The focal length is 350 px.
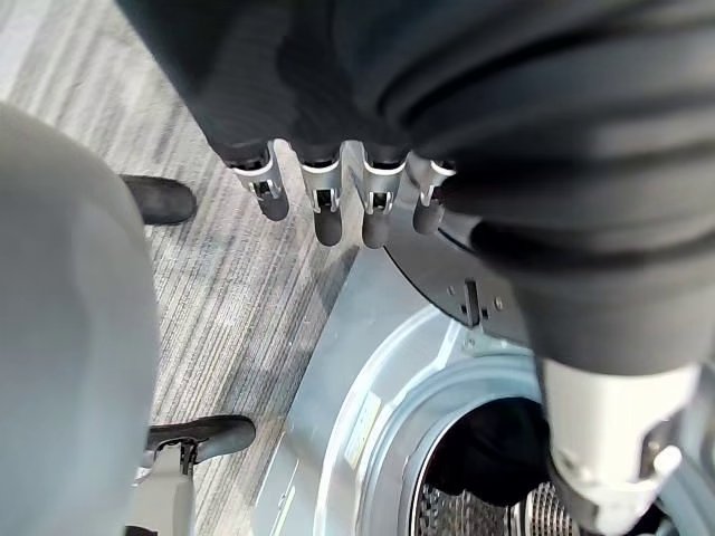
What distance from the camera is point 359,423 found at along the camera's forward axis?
1.436 feet

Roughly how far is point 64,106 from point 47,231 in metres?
0.43

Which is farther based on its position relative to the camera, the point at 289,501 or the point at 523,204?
the point at 289,501

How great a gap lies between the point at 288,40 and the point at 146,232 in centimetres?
52.6

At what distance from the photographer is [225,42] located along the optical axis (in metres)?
0.06

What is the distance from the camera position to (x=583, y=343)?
0.06 meters

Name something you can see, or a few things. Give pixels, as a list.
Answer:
- perforated drum (458, 515)

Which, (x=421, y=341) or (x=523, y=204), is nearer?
(x=523, y=204)

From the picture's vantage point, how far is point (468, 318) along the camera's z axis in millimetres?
310

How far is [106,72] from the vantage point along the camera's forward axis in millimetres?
450

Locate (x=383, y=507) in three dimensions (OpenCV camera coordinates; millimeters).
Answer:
(21, 245, 392)

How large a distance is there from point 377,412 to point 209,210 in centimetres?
37.9

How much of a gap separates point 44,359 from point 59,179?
0.265ft

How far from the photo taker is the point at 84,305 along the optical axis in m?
0.16

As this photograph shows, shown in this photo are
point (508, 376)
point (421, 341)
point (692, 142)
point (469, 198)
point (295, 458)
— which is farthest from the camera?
point (295, 458)

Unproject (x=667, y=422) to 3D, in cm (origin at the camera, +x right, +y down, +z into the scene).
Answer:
(5.8, 2.6, 6.7)

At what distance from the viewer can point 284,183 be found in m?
0.56

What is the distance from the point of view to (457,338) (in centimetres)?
36.8
